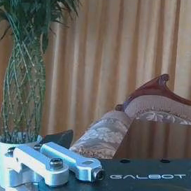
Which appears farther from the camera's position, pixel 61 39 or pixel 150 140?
pixel 61 39

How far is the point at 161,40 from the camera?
8.021 feet

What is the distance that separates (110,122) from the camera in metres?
1.630

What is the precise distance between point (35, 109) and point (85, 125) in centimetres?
66.0

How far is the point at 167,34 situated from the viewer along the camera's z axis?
2.411 m

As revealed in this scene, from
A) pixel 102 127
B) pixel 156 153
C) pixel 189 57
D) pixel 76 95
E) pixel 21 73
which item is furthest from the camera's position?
pixel 76 95

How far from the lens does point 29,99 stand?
84.19 inches

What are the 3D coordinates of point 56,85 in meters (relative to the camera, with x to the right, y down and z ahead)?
(-0.366, -0.104, 2.668)

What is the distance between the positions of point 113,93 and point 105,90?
7.8 cm

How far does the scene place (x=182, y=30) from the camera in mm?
2372

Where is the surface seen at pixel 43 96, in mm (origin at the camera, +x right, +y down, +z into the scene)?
(-385, 2, 2109)

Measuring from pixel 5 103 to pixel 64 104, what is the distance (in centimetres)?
75.6

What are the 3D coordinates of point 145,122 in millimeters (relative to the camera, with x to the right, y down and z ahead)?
(147, 77, 796)

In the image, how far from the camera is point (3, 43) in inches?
109.77

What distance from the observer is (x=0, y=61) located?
282.4cm

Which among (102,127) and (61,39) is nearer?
(102,127)

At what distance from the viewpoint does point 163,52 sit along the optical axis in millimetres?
2448

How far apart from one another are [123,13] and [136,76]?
1.962ft

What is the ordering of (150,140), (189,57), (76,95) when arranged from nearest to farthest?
(150,140) < (189,57) < (76,95)

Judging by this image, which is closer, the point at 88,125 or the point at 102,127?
the point at 102,127

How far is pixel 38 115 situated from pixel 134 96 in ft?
2.386

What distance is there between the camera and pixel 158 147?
61.0cm

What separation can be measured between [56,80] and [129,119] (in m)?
1.048
